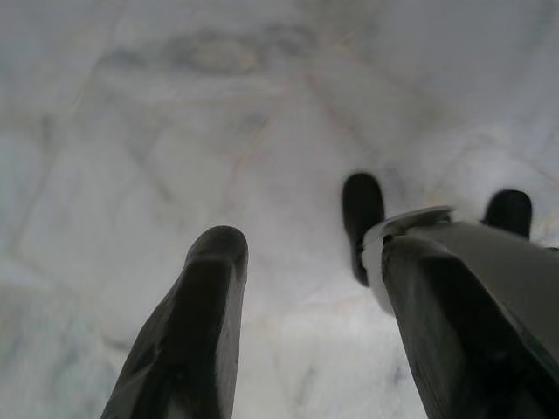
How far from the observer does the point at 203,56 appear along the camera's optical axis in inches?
24.47

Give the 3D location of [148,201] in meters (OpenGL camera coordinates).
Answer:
(-0.253, 0.009, -0.660)

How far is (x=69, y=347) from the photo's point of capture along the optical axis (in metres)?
0.705

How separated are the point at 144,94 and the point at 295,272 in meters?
0.429

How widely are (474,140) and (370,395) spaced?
0.500m

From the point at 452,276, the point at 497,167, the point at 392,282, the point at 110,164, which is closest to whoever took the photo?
the point at 452,276

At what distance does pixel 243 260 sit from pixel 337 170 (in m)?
0.551

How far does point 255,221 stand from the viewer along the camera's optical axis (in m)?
0.649

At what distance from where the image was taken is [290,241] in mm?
644

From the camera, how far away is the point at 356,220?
620 mm

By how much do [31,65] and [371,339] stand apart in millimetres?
852

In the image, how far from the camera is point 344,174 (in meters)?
0.623

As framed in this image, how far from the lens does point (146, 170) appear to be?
25.74 inches

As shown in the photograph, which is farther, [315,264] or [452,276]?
[315,264]

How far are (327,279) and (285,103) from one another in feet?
1.072

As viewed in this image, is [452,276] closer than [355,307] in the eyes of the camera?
Yes

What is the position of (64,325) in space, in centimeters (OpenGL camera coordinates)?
(-44.2, -24.1, -70.1)

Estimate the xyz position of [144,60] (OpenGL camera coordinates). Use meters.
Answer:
(-0.252, 0.264, -0.635)

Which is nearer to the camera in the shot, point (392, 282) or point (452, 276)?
point (452, 276)

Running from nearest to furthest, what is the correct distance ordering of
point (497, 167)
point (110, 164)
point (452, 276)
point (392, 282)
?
point (452, 276) → point (392, 282) → point (497, 167) → point (110, 164)

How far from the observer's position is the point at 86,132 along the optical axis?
2.175ft

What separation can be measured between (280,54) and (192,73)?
161mm

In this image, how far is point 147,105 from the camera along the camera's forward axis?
641mm
